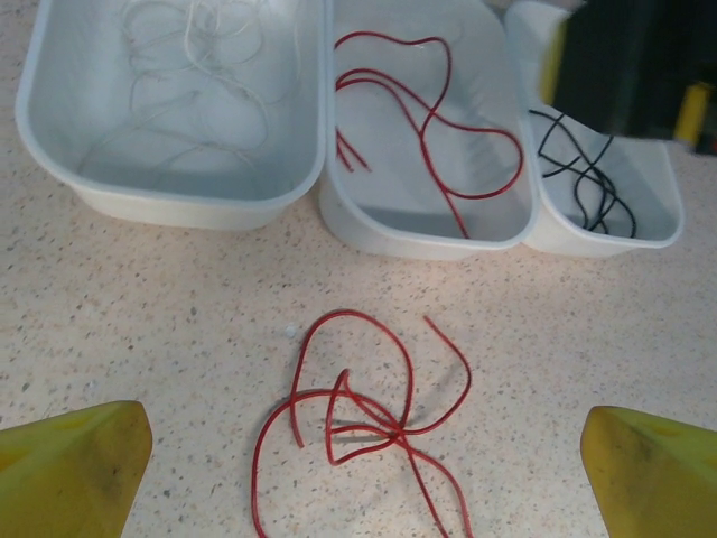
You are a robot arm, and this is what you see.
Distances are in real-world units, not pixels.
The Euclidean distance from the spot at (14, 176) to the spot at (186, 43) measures 158 mm.
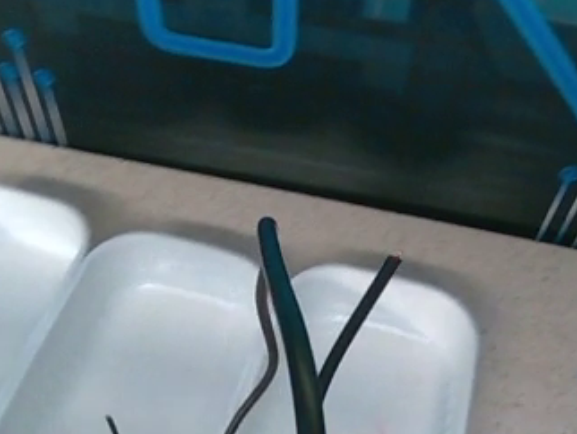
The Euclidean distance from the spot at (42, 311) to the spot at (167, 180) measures 187 mm.
